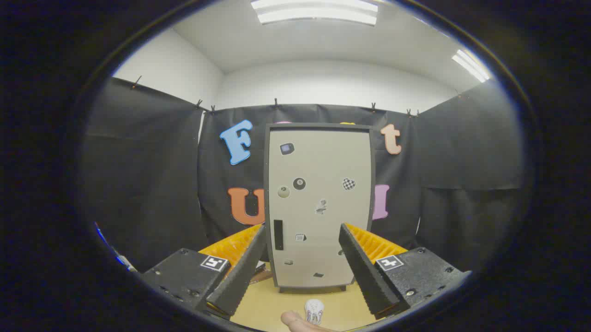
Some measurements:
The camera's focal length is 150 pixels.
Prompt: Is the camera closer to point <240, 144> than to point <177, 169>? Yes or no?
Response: No

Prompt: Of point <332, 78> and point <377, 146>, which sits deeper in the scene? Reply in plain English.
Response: Point <332, 78> is farther.

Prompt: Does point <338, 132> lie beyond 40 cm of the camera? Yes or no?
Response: Yes

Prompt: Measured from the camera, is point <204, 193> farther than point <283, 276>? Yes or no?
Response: Yes

